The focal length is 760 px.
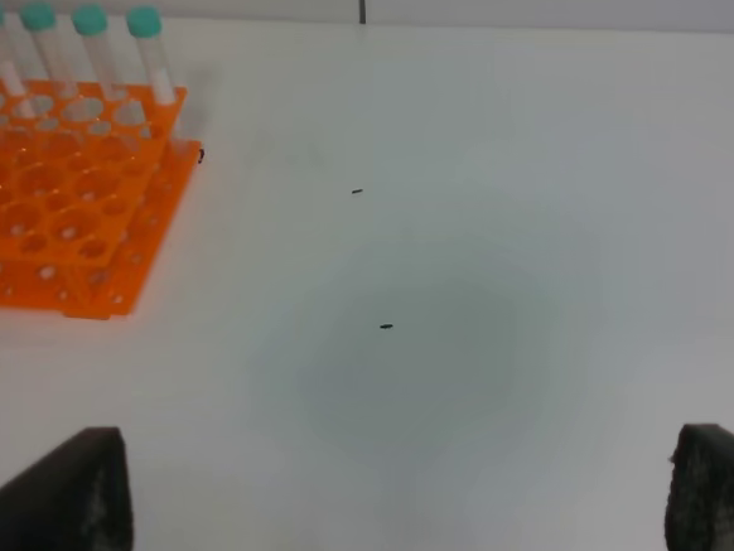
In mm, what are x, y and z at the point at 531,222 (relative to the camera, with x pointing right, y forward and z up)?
(112, 517, 36)

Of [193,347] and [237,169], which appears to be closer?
[193,347]

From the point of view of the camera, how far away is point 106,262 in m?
0.43

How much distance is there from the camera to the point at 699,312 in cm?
46.0

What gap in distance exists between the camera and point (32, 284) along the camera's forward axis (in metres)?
0.47

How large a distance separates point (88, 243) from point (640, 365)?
0.33 meters

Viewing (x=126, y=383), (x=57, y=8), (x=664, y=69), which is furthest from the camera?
(x=57, y=8)

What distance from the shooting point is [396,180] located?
55.2cm

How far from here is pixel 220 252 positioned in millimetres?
512

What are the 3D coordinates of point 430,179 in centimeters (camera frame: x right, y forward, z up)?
(4.6, 55.2, 6.9)

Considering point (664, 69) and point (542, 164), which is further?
point (664, 69)

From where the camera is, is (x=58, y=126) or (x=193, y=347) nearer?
(x=193, y=347)

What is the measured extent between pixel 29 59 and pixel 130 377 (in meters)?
0.32

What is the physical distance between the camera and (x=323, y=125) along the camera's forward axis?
601mm

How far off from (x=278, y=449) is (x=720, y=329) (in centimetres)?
26.7

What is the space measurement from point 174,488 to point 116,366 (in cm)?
9.3

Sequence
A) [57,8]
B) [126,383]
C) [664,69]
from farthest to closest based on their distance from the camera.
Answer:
[57,8] > [664,69] > [126,383]

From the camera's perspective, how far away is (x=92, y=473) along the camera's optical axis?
0.10 metres

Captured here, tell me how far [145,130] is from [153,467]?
235 millimetres

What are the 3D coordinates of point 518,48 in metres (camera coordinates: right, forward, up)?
(0.130, 0.659, 0.195)

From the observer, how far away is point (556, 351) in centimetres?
44.5

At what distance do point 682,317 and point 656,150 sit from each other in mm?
157

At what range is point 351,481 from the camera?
0.40m
